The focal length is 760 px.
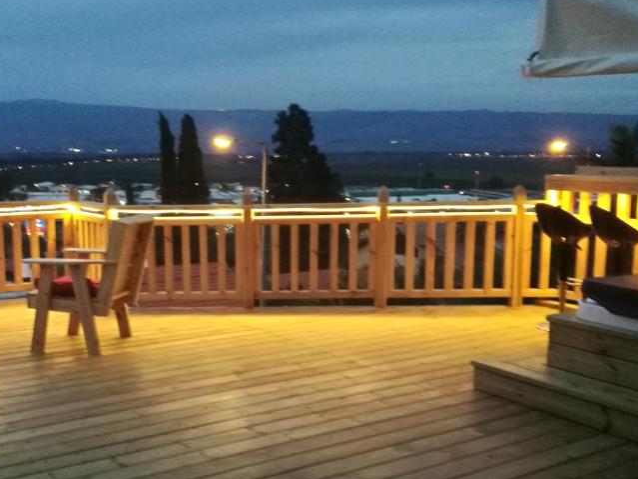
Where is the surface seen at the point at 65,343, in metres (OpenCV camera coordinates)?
(-1.82, 0.74, 5.31)

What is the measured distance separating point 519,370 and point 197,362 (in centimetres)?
197

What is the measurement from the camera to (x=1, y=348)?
5.13m

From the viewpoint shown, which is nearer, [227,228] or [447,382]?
[447,382]

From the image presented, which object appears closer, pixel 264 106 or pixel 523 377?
pixel 523 377

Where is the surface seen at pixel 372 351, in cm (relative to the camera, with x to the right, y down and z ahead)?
(36, 75, 516)

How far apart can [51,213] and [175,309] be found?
156 centimetres

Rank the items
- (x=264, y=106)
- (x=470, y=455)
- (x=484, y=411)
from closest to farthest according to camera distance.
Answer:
(x=470, y=455)
(x=484, y=411)
(x=264, y=106)

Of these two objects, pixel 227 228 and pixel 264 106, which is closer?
pixel 227 228

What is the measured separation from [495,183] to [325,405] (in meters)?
7.65

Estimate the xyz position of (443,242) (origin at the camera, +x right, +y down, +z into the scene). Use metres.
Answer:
(1.12, 0.03, 7.05)

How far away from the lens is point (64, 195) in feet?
23.8

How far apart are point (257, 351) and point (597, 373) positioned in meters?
2.17

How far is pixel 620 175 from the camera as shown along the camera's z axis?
6267 millimetres

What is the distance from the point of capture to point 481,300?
7404mm

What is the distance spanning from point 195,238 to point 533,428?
9.94 m

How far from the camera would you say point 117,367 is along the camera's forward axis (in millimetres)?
4682

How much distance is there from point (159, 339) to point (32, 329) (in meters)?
1.09

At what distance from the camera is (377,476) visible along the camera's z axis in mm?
3053

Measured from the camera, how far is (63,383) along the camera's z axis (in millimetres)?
4317

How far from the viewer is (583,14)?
3.50 metres

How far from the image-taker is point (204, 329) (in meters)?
5.82

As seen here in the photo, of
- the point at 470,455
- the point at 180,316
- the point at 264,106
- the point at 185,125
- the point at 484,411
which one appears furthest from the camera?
the point at 264,106
